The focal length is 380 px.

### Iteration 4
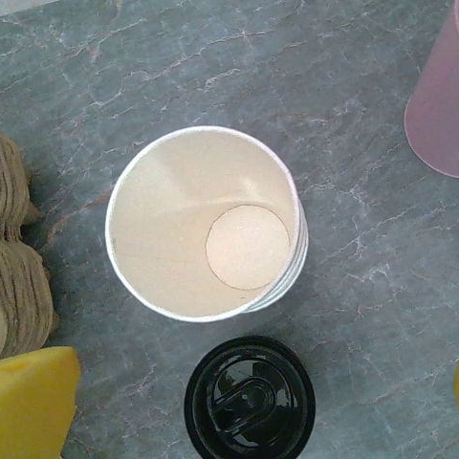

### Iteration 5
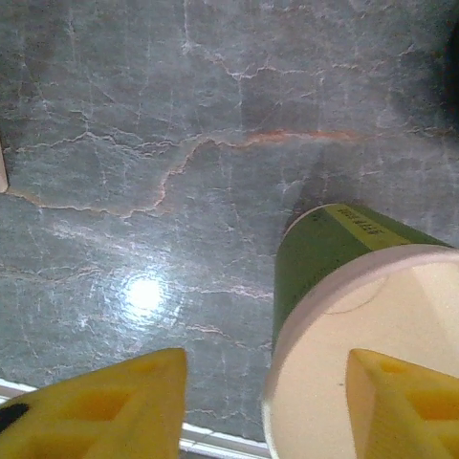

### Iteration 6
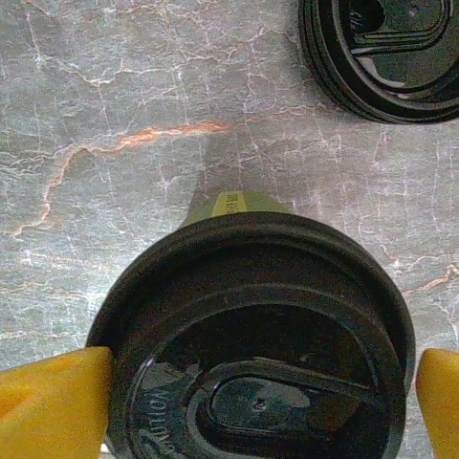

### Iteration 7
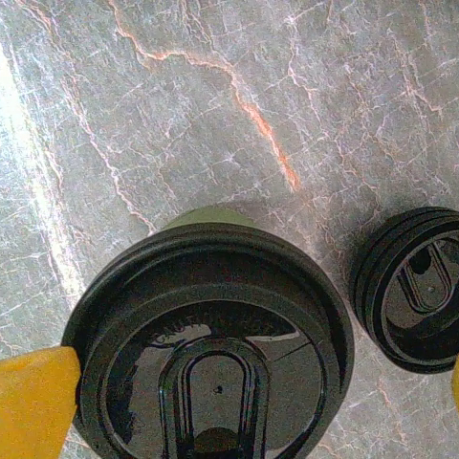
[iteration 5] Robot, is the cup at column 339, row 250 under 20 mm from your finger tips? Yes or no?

no

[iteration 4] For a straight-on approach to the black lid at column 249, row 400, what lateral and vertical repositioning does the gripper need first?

14 mm to the left; 165 mm down

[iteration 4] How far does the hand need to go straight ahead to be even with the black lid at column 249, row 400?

~124 mm

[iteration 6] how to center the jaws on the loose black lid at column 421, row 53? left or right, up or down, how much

65 mm to the right; 70 mm up

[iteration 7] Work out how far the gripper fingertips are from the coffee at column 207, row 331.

~18 mm

